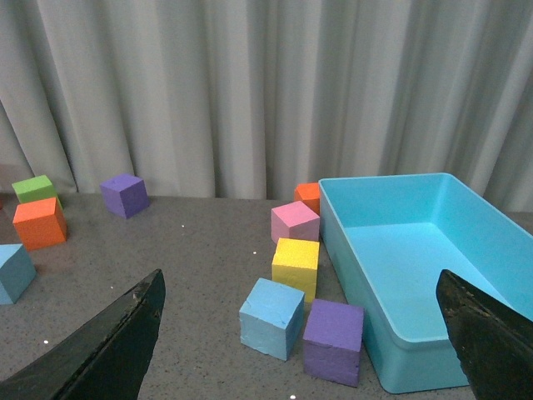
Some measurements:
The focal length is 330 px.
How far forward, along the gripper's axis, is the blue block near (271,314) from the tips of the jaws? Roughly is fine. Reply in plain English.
Along where the gripper points, the separation between its tips and the blue block near (271,314) is 18 cm.
